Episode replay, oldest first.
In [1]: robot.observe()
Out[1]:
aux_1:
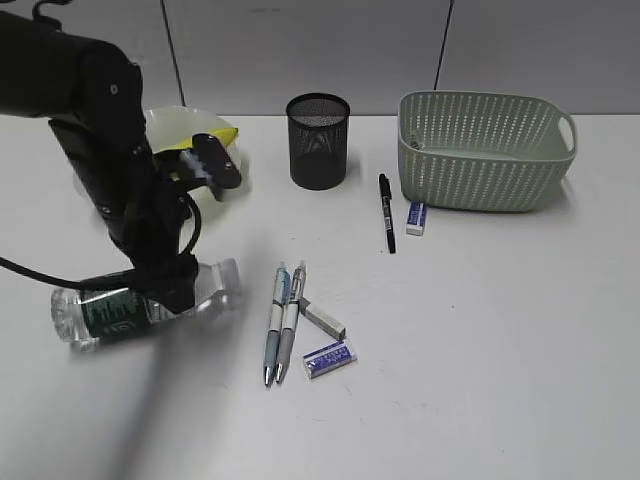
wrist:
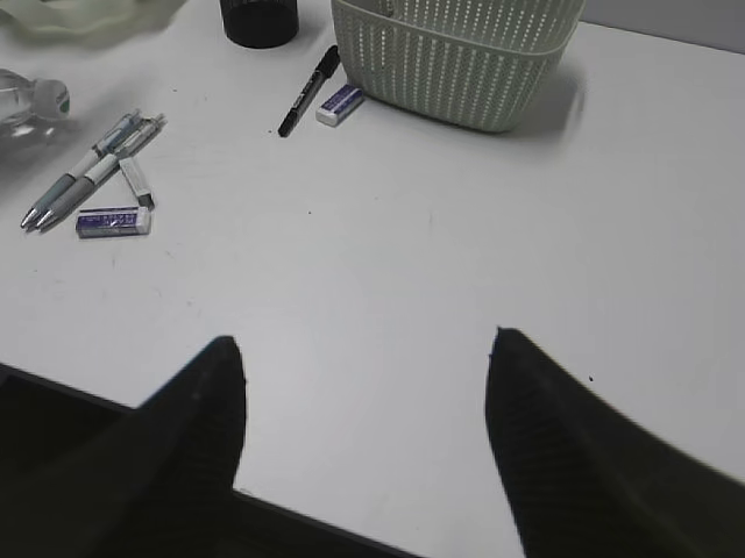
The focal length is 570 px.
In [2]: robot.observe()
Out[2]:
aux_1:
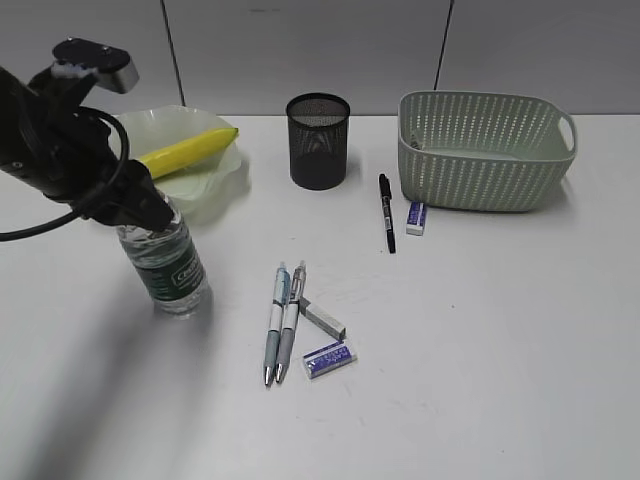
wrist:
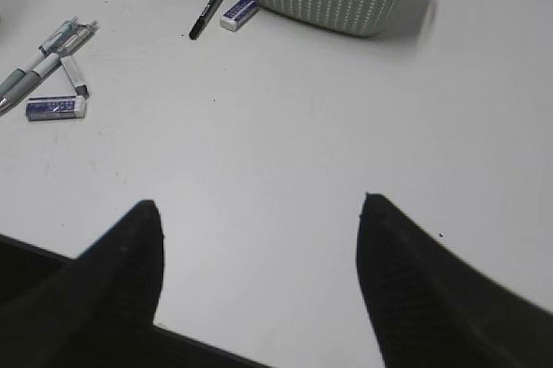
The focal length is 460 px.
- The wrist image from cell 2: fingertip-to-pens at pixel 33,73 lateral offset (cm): 21.5 to the left
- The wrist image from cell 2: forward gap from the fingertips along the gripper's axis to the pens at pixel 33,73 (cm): 33.8
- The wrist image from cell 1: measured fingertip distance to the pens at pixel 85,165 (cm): 42.7
